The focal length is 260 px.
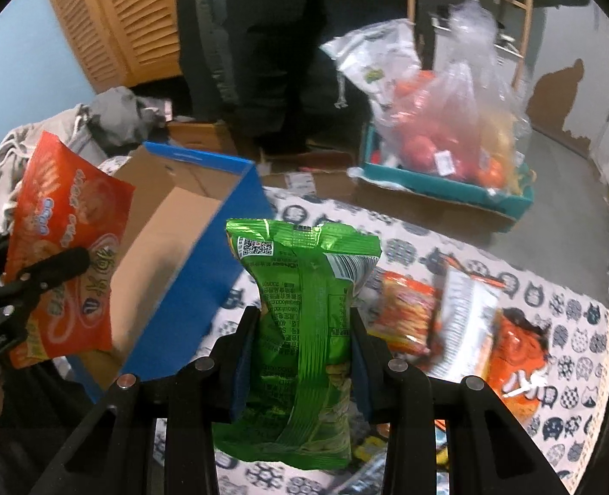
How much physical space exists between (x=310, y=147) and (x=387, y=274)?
0.61m

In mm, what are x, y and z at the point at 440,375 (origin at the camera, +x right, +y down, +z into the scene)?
(115, 107, 183)

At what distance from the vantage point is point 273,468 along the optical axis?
210 millimetres

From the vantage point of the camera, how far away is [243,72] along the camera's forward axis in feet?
1.41

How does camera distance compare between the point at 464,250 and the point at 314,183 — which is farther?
the point at 314,183

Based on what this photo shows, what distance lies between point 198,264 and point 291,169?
1.918 ft

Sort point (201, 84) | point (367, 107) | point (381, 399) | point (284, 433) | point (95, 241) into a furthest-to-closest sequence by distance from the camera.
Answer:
point (201, 84), point (367, 107), point (95, 241), point (284, 433), point (381, 399)

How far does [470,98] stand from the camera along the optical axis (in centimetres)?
30.2

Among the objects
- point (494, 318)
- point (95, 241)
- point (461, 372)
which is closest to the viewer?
point (95, 241)

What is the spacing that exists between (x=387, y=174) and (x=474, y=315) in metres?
0.30

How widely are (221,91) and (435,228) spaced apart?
0.58m

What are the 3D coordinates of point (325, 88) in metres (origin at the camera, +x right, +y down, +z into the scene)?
(0.047, -0.353, 0.512)

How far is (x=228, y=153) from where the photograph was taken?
2.825ft

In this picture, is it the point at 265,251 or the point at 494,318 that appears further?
the point at 494,318

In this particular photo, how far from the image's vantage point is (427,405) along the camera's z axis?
55 millimetres

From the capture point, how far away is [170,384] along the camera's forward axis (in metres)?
0.07

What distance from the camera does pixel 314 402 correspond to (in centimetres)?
8.8

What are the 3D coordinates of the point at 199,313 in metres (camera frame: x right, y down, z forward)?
(-0.116, 0.073, 0.272)

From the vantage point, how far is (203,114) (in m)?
0.60

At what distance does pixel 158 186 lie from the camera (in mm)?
399

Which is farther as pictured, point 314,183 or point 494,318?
point 314,183

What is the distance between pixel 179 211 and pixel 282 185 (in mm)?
370

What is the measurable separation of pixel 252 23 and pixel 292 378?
0.51 meters
